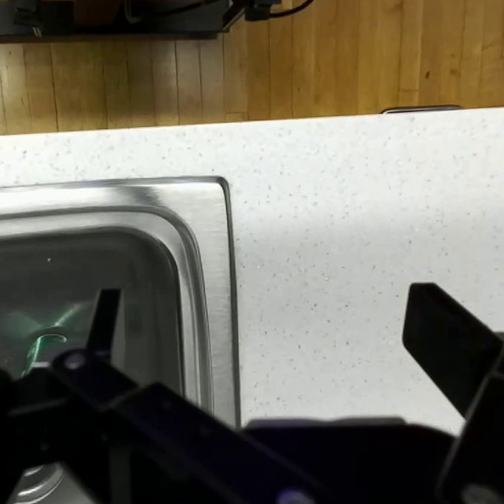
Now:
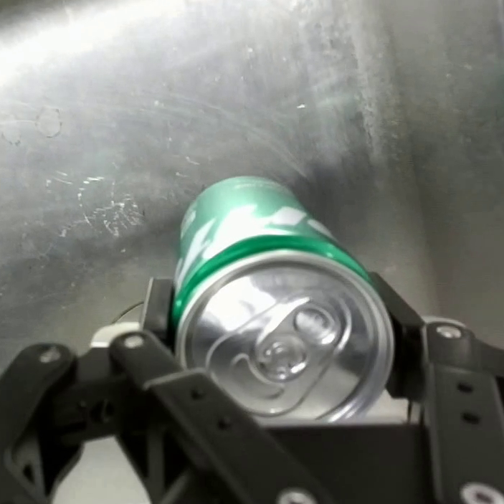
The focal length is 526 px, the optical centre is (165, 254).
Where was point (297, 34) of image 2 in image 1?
hidden
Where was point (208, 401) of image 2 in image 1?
on the gripper
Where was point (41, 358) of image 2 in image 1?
on the gripper
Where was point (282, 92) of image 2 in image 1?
hidden
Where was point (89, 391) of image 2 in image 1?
on the gripper
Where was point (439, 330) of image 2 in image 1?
on the gripper
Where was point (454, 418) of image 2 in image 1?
on the gripper
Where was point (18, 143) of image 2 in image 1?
out of view
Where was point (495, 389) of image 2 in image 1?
on the gripper
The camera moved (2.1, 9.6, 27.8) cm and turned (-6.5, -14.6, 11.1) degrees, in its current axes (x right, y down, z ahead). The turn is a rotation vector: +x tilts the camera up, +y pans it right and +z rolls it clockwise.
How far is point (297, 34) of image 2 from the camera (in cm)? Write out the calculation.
In image 1: hidden, so can't triangulate
Depth by eye: about 29.3 cm
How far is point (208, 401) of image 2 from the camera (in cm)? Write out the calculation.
In image 1: it moves with the camera, so can't triangulate
Depth by eye: about 9.5 cm
